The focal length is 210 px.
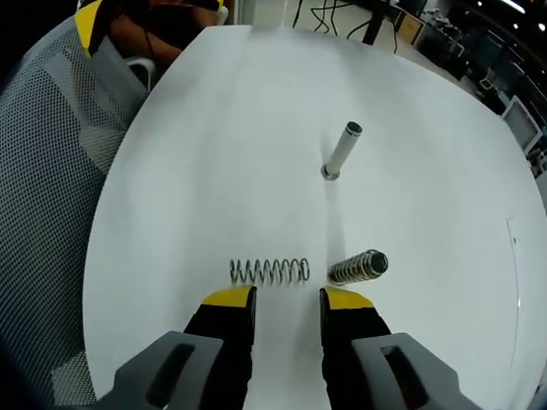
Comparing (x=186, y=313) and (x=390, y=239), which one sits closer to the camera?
(x=186, y=313)

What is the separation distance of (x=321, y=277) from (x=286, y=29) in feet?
1.572

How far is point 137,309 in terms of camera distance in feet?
0.385

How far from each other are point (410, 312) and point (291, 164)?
0.555ft

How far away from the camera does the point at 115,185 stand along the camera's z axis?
0.514 ft

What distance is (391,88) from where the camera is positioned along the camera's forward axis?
26.8cm

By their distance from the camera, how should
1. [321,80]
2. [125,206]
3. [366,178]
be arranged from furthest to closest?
[321,80], [366,178], [125,206]

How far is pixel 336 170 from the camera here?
16.7cm

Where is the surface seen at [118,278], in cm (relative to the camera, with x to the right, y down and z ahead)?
(-12.3, 5.9, 12.5)

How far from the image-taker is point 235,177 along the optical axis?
0.556 ft

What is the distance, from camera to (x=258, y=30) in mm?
324

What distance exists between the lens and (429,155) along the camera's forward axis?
209 mm

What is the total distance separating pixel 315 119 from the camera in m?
0.207

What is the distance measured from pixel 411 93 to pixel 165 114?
39.0 centimetres

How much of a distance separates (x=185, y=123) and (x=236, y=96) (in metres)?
0.067

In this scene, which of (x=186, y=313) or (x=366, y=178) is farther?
(x=366, y=178)

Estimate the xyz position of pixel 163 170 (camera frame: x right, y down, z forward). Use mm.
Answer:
(-99, -30, 167)

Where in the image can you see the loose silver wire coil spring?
(269, 271)
